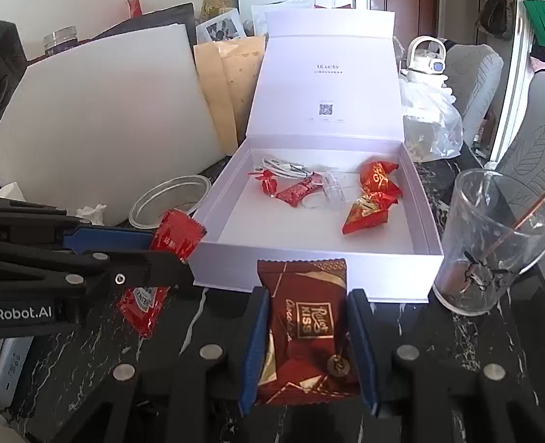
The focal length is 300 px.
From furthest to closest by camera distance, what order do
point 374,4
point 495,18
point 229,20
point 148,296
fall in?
point 374,4 > point 495,18 > point 229,20 > point 148,296

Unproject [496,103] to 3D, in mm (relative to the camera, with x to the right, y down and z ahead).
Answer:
(1562, -851, 1517)

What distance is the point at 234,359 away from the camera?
0.258ft

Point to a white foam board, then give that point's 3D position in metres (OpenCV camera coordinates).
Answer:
[108,117], at (-0.218, -0.133, 0.324)

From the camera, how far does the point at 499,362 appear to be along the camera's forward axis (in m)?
0.170

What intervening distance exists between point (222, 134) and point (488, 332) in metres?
0.459

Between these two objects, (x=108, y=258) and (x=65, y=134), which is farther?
(x=65, y=134)

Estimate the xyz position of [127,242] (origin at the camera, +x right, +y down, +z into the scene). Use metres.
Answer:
(-0.085, 0.012, 0.158)

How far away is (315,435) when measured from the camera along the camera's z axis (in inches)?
6.40

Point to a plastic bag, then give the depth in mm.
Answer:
(429, 122), 364 mm

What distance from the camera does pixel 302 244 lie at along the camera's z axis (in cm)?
31.0

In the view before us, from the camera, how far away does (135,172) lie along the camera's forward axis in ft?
1.229

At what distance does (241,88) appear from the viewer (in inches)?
18.36

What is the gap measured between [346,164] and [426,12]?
4014mm

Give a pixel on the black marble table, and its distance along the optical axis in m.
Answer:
(477,347), 0.188 m

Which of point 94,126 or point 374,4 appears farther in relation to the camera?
point 374,4

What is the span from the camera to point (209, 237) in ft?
0.997

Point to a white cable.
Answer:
(280, 167)

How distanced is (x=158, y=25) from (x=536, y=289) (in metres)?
0.660

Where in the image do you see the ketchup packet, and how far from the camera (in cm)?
(179, 233), 16.2 cm

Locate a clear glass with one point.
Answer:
(489,241)

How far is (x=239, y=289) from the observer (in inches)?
10.65

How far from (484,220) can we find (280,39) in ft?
1.520
